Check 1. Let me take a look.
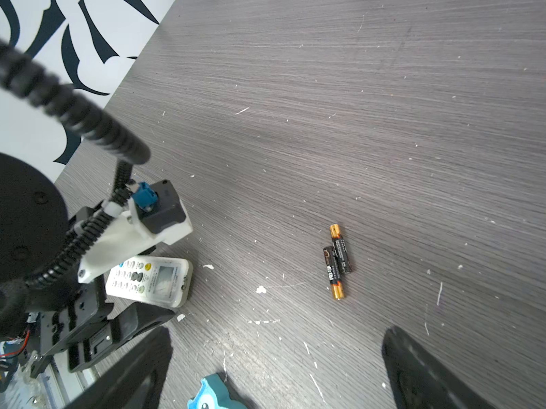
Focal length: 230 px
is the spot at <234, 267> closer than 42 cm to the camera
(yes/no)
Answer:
Yes
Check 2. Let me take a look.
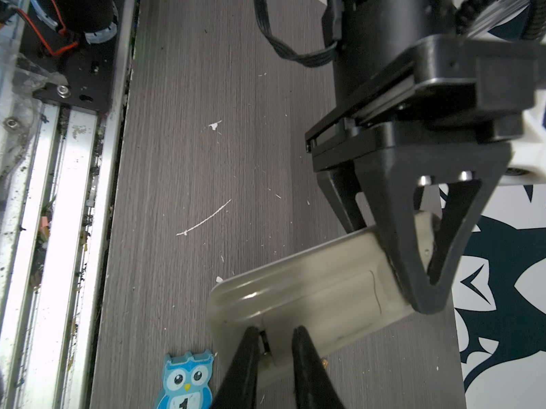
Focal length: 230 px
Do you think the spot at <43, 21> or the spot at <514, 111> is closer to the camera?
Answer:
Should be the spot at <514, 111>.
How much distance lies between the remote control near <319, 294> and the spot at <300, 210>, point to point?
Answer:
roughly 26.3 cm
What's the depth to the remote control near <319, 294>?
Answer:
It's about 10.1 cm away.
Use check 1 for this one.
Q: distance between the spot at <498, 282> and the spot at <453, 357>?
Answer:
Somewhere around 5.9 cm.
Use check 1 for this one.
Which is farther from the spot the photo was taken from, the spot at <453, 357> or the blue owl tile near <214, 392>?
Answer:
the blue owl tile near <214, 392>
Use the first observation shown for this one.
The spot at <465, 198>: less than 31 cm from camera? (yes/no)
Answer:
Yes
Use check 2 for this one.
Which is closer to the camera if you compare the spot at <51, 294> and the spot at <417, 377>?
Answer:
The spot at <51, 294> is the nearer one.
